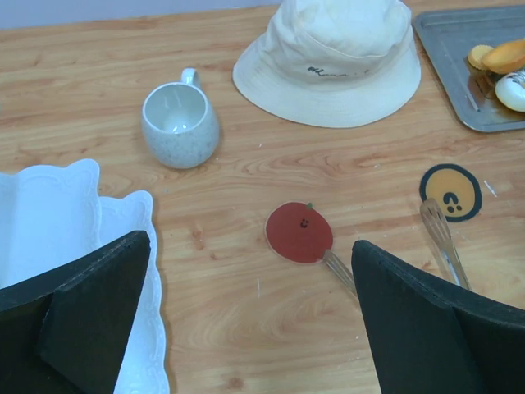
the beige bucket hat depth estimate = 451 mm
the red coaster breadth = 82 mm
